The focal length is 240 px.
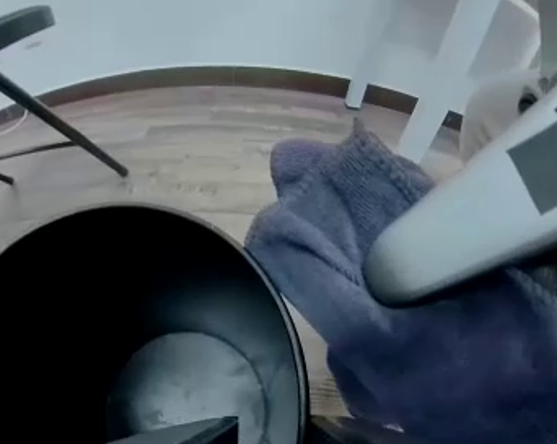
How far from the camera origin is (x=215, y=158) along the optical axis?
64.1 centimetres

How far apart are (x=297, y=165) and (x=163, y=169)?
1.871ft

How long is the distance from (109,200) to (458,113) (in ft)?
4.616

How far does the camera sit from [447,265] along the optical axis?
62 millimetres

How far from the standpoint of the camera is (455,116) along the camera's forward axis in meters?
1.057

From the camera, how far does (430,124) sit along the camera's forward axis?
541mm

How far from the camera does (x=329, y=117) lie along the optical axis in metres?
0.898

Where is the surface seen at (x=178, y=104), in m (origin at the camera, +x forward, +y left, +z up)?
(0.883, 0.355, 0.446)

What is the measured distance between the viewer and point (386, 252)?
7.5cm

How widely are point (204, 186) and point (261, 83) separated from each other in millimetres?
704

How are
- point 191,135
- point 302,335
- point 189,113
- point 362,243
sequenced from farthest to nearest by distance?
point 189,113, point 191,135, point 302,335, point 362,243

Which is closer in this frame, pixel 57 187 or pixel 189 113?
pixel 57 187

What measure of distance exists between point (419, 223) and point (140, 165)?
685mm

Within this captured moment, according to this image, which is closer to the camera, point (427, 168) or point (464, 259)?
point (464, 259)

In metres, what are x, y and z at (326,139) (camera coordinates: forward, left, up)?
(0.777, -0.145, 0.259)

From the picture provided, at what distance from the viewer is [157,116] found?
815 millimetres

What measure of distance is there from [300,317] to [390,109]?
1094mm

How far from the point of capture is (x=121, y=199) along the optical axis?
0.517 metres

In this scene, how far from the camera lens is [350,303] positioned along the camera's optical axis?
3.20 inches

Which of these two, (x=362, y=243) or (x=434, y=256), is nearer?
(x=434, y=256)

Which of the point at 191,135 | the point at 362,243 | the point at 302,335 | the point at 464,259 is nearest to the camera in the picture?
the point at 464,259

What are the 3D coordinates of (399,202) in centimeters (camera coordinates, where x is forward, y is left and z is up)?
(8.3, -4.1, 0.8)

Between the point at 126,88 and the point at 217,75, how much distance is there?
0.412 meters
